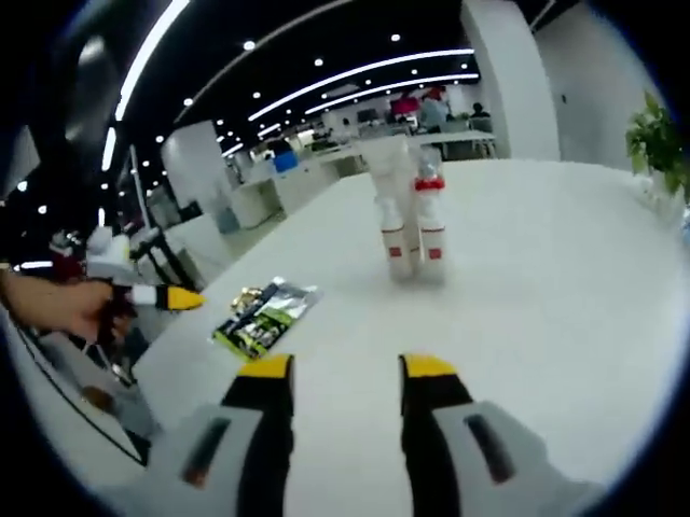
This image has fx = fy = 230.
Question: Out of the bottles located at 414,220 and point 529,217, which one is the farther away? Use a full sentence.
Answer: Of the bottles located at 414,220 and point 529,217, the more remote from the camera is point 529,217.

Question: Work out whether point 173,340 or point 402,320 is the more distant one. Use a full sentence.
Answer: In this photo, of point 173,340 and point 402,320, the more distant one is point 173,340.

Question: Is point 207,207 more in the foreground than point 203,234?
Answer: Nope

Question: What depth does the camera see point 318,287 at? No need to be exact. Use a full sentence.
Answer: From the lens, point 318,287 is about 0.36 m away.

